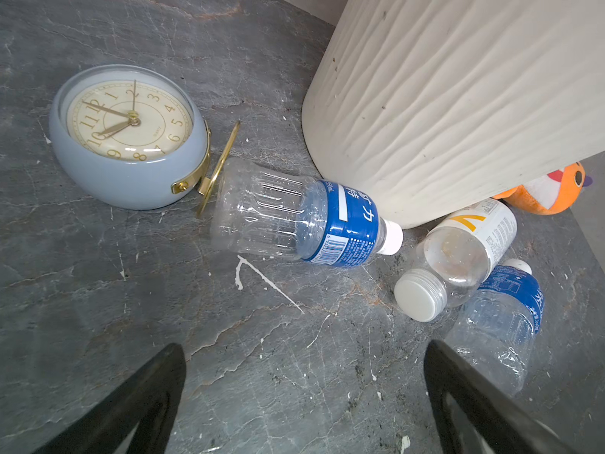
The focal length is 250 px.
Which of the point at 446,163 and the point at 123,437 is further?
the point at 446,163

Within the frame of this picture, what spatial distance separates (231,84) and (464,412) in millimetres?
296

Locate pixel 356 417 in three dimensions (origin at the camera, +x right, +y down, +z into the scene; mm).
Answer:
(42, 137, 202)

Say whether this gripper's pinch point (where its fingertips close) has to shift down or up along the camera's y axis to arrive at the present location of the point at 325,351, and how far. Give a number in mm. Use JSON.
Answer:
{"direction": "down", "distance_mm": 47}

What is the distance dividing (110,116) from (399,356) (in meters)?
0.28

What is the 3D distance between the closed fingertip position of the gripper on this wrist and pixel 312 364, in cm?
11.8

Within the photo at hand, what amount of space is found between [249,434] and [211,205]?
0.500ft

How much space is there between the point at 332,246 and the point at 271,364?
92 millimetres

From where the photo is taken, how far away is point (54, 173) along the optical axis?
0.563ft

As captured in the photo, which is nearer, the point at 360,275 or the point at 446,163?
the point at 446,163

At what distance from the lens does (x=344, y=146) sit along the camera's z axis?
229 mm

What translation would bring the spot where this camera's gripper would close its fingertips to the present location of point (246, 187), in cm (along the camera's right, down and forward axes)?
(-3.6, -7.1, 6.4)

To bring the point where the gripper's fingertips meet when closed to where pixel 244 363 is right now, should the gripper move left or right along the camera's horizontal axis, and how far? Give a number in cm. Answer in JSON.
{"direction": "left", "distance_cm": 4.1}

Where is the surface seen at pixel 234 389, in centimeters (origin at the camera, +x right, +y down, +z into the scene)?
(-4.5, 10.0, 17.4)

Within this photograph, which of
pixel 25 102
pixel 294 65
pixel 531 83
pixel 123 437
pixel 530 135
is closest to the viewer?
pixel 123 437

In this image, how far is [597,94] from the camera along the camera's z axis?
4.83 inches

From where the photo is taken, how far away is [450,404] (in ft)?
0.28

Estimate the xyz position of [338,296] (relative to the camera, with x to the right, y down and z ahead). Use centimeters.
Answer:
(3.3, 5.8, 23.2)

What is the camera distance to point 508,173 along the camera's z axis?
18.3 cm

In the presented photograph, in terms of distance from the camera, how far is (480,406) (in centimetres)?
6.8

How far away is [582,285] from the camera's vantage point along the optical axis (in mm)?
456

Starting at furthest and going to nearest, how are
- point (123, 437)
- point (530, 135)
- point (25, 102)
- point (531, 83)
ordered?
point (25, 102)
point (530, 135)
point (531, 83)
point (123, 437)

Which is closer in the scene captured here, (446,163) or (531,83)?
(531,83)

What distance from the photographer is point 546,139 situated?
0.15 metres

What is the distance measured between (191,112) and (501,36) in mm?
185

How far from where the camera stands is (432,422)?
9.02 inches

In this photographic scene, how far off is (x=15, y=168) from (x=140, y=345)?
13.3 cm
